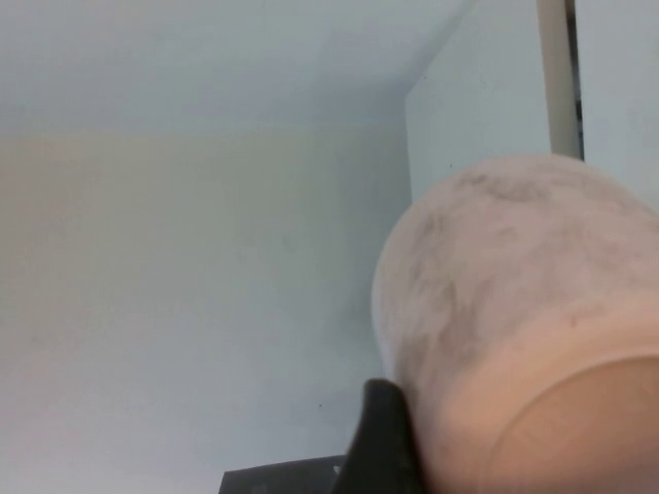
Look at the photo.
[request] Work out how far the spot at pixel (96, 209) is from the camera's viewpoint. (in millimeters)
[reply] About 1341 millimeters
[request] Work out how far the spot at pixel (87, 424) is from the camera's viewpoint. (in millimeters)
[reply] About 1356 millimeters
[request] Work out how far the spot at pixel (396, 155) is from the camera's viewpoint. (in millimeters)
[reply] About 1474 millimeters
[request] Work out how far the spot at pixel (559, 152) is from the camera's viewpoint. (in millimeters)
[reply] About 704 millimeters
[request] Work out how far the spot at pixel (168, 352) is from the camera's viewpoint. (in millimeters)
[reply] About 1388 millimeters
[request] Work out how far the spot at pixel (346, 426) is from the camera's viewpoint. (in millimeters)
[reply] About 1501 millimeters
